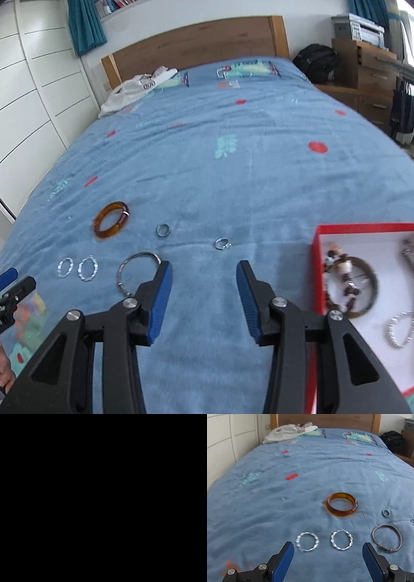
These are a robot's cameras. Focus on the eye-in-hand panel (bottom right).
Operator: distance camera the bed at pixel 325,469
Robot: Somewhere near 43.6 centimetres.
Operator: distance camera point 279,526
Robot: Somewhere near 23.0 centimetres.
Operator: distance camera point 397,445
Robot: Somewhere near 116.4 centimetres.
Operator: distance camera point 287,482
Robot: Somewhere near 36.9 centimetres.
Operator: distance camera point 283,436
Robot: Somewhere near 111.3 centimetres.
